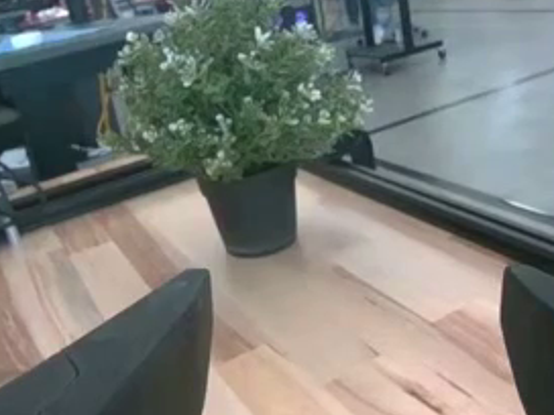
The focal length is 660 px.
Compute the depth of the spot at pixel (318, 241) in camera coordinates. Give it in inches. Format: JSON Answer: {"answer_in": 22.5}
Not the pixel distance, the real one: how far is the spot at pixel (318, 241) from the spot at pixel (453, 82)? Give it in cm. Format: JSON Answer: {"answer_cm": 395.8}
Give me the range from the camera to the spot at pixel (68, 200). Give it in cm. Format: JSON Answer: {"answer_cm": 76.4}
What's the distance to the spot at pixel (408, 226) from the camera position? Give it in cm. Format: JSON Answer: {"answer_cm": 56.3}
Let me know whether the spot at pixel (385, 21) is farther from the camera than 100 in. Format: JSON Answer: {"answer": true}
